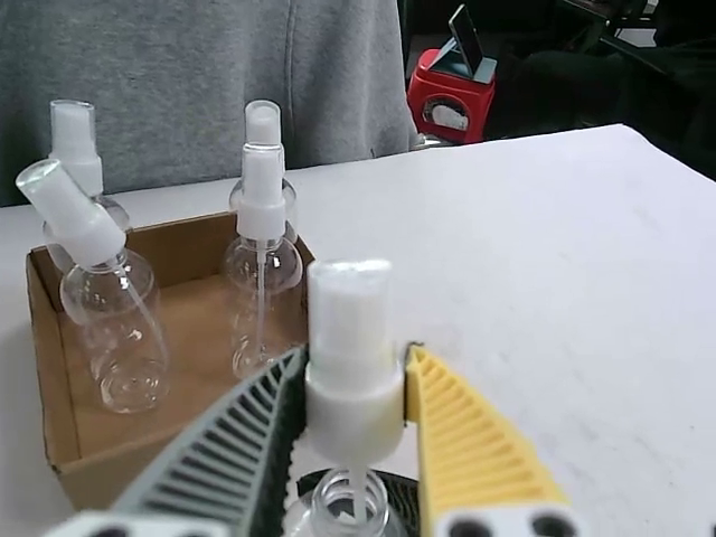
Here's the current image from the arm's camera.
distance from camera to the point at 464,460 - 8.9 centimeters
the point at 109,48 or the point at 123,446 farther away - The point at 109,48
depth reading for the point at 509,407 - 30.9 centimeters
camera-to-point at 649,292 distance - 39.8 centimeters
the point at 54,342 observed depth - 29.4 centimeters
lens-to-point at 346,314 distance - 10.6 centimeters
